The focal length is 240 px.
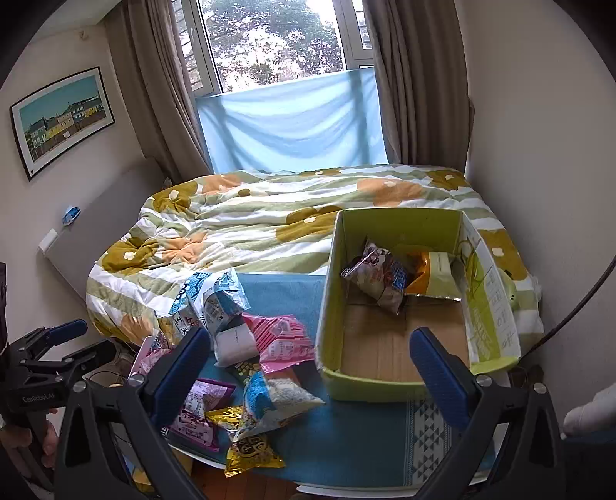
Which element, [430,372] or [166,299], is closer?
[430,372]

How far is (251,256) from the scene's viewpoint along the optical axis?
86.8 cm

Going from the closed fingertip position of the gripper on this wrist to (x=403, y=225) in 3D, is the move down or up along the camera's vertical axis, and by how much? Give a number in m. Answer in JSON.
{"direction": "up", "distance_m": 0.104}

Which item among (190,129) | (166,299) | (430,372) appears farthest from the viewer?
(190,129)

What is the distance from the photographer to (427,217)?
39.9cm

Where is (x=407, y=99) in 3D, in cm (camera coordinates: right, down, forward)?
(55.3, -91.0, 100.9)

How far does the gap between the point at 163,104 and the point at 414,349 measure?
1.73 m

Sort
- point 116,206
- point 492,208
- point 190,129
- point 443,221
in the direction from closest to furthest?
point 443,221 → point 492,208 → point 116,206 → point 190,129

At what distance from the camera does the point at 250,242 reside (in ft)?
3.06

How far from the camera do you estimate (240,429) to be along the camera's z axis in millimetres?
228

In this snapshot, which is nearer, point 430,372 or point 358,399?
point 430,372

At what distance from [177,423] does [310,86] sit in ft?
5.39

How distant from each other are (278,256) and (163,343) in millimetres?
496

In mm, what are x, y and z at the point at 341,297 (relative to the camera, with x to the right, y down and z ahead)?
(53, 59, 377)

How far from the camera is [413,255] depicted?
424 millimetres

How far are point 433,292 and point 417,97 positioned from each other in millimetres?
1255

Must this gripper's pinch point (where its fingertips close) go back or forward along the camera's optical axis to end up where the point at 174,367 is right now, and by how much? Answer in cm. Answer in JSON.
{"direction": "back", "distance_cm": 5.8}

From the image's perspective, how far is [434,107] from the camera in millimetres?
1038

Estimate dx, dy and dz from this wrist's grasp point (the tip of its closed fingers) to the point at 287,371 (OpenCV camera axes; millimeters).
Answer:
(-31, 115, 170)

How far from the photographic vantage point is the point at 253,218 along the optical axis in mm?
1038

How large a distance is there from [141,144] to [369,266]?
184.9cm

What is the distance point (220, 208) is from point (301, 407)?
3.587 ft

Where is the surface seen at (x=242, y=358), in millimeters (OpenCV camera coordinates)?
(-110, 161, 358)

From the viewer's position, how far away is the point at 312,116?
4.328 ft

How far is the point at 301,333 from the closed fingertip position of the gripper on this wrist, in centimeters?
22.1

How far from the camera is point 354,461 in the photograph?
227 mm

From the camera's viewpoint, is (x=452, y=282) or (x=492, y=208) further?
(x=492, y=208)
